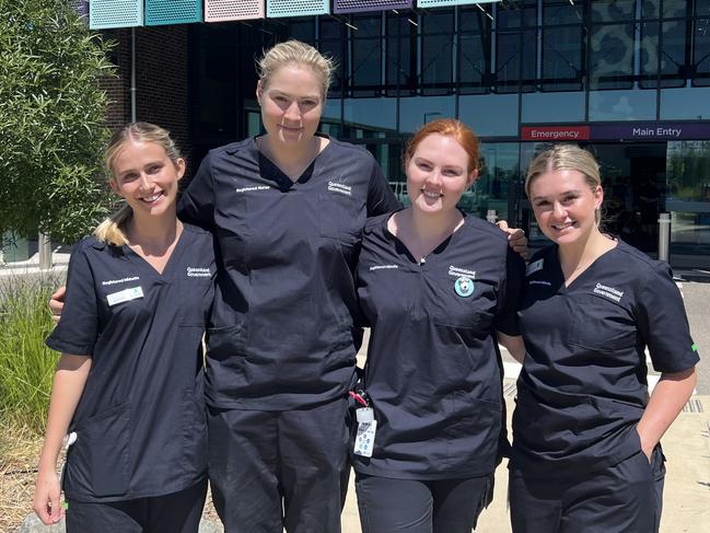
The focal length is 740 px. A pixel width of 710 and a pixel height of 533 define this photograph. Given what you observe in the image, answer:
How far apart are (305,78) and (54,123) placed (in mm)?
2617

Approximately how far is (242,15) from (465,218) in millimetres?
13894

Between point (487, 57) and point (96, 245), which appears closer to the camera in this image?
point (96, 245)

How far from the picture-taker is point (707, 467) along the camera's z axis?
4905 mm

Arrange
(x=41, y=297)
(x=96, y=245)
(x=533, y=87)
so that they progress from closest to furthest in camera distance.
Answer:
(x=96, y=245)
(x=41, y=297)
(x=533, y=87)

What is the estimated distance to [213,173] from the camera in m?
2.77

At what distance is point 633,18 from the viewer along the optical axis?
52.2 feet

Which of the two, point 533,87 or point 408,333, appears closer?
point 408,333

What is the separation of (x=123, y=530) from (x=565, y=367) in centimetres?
154

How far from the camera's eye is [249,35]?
18.9 m

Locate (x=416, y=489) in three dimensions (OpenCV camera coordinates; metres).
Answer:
(0.21, 0.75, 2.50)

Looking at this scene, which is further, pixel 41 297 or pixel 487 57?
pixel 487 57

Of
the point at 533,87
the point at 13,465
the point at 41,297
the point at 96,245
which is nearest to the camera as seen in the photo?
the point at 96,245

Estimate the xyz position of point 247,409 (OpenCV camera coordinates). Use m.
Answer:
(-0.37, 0.50, 2.59)

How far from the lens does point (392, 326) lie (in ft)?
8.34

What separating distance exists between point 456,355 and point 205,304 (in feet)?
2.91

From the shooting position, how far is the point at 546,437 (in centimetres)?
248

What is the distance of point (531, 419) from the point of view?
8.32ft

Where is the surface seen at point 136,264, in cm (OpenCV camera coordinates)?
(-74, -1, 251)

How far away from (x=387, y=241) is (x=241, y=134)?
17.3 metres

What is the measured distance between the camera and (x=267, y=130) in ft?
8.99

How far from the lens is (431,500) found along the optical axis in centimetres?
254

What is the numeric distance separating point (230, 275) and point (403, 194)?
1009 centimetres
